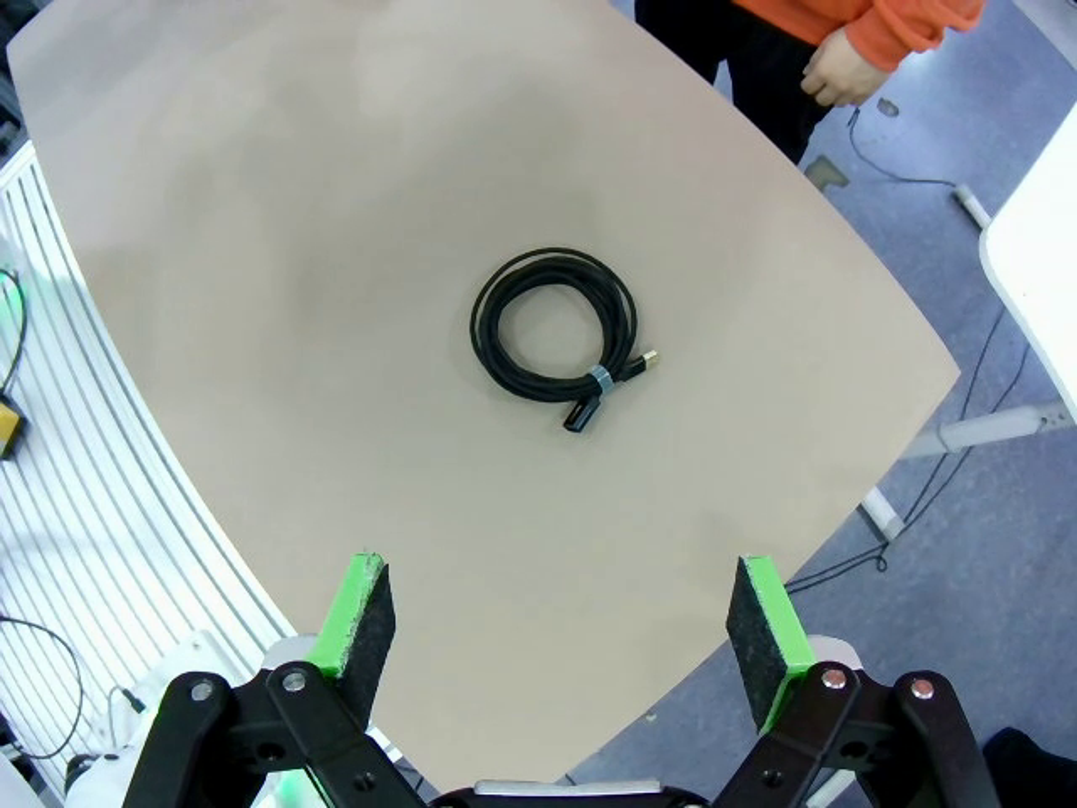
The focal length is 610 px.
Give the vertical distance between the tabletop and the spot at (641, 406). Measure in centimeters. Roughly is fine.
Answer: 0cm
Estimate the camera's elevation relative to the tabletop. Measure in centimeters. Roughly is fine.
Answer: 47cm
